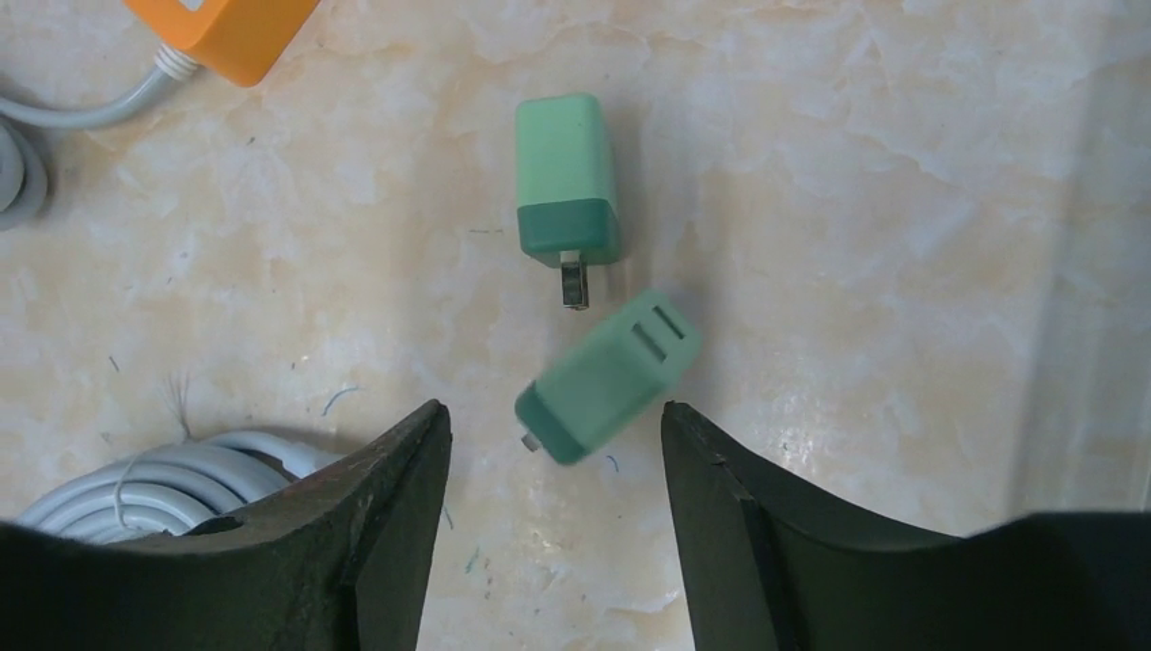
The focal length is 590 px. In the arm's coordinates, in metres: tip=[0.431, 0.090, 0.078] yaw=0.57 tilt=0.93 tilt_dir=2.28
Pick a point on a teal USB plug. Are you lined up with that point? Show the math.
Teal USB plug: pixel (565, 172)
Spot straight below the gripper: (560, 410)
Error right in the picture: about -0.002 m
Error up in the picture: about 0.065 m
Picture right, in the arm's axes = (cos(yaw), sin(yaw)) = (cos(0.57), sin(0.57)) = (0.842, 0.540)
Picture up, in the arm's axes = (-sin(yaw), cos(yaw)) = (-0.540, 0.842)
Move = error right * picture right + error up * picture up = -0.002 * (0.842, 0.540) + 0.065 * (-0.540, 0.842) = (-0.037, 0.054) m
Goal = tip + move = (0.431, 0.090) + (-0.037, 0.054) = (0.394, 0.144) m
Distance to move = sqrt((-0.037)^2 + 0.054^2) = 0.065 m
Lined up (within 0.02 m)? 0.065 >= 0.02, so no
